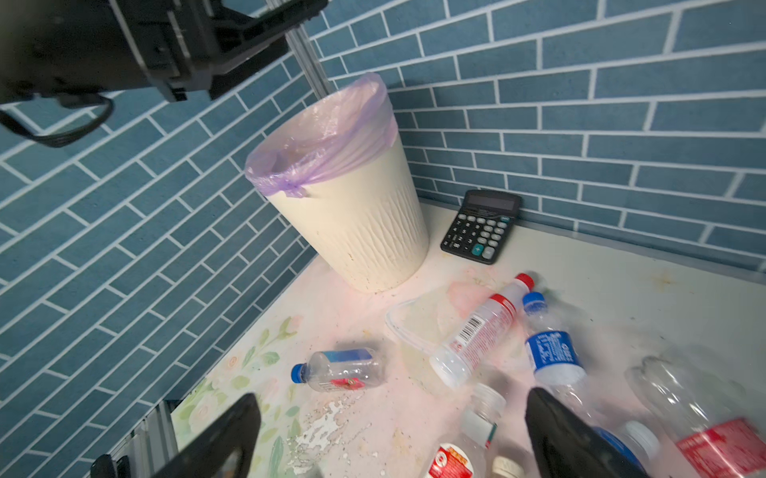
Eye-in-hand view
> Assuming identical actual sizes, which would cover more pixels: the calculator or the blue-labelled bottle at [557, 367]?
the blue-labelled bottle
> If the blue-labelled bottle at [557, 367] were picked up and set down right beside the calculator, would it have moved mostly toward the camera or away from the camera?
away from the camera
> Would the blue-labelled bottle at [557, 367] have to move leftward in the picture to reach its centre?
yes
